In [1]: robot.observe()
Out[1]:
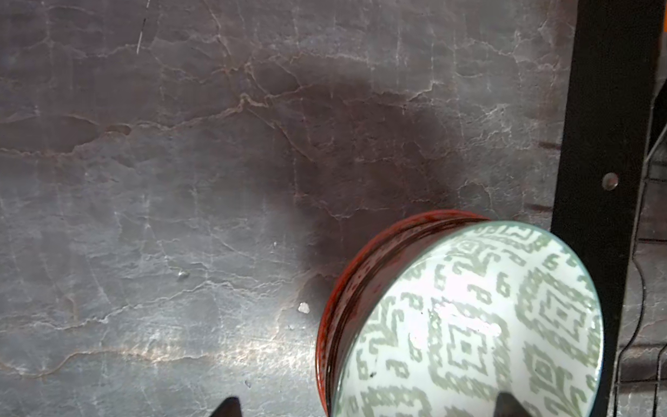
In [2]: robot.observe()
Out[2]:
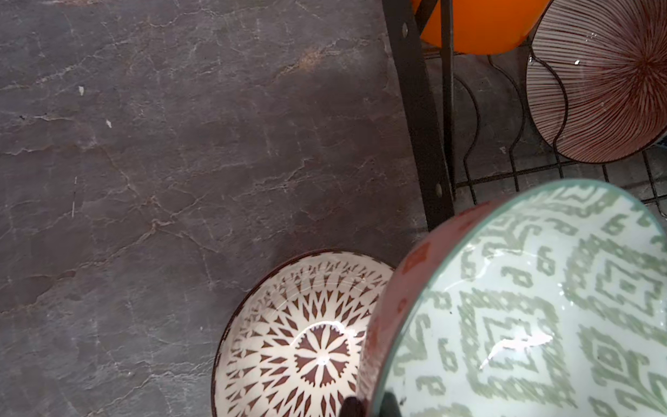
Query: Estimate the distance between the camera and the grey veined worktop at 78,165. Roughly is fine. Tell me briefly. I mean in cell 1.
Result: I'd estimate 182 mm.
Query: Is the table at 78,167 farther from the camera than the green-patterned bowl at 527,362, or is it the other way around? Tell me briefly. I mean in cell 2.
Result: The more distant is the table.
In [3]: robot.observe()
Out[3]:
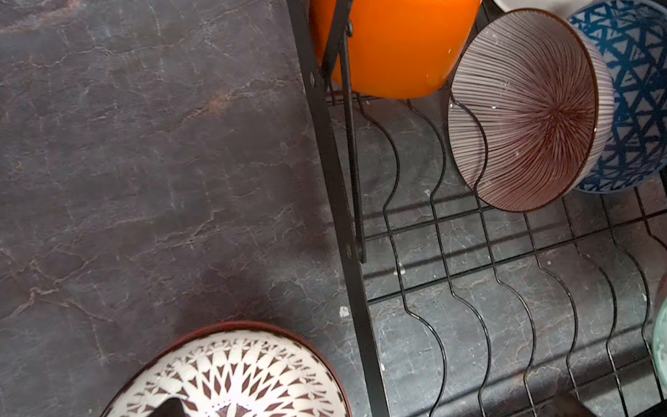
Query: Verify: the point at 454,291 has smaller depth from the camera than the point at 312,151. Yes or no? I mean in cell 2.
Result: Yes.
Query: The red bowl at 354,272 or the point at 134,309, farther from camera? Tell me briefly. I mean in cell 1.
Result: The point at 134,309.
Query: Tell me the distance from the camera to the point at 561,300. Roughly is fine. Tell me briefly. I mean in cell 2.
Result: Maybe 137 mm.
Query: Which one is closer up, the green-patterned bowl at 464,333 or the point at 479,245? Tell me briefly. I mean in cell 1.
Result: The point at 479,245, by the look of it.
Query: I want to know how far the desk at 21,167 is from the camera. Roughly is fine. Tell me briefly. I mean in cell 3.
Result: The camera is 241 mm from the desk at 21,167.
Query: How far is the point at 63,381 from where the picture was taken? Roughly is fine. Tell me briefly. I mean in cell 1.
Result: Roughly 189 mm.
